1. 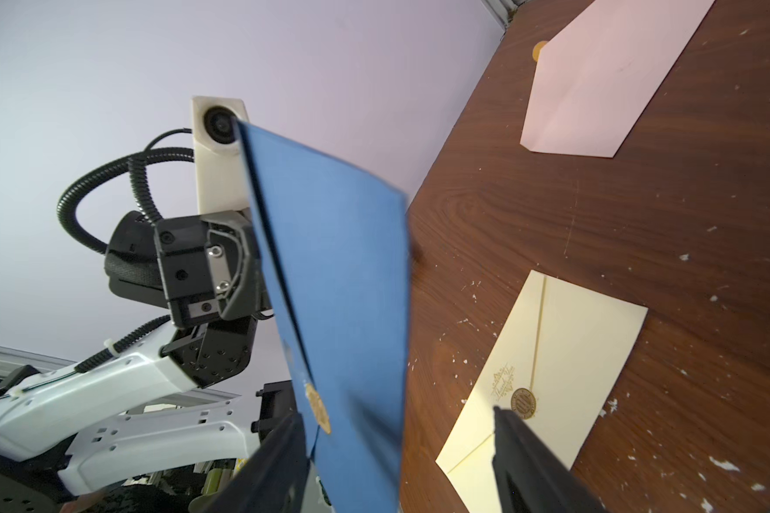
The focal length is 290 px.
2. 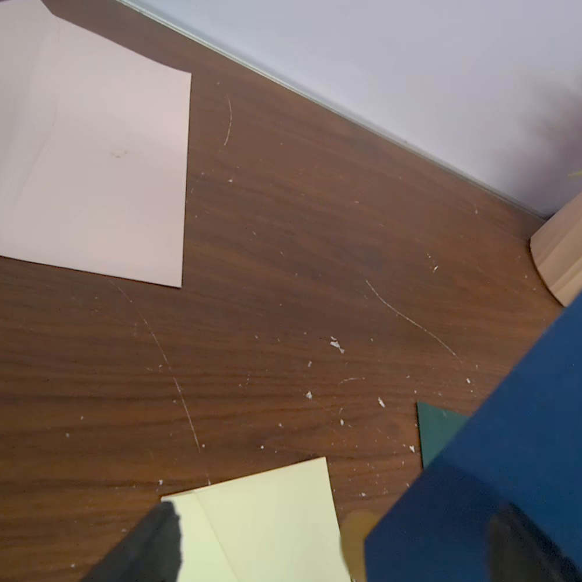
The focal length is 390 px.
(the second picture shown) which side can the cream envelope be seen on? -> left
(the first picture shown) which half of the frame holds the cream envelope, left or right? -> right
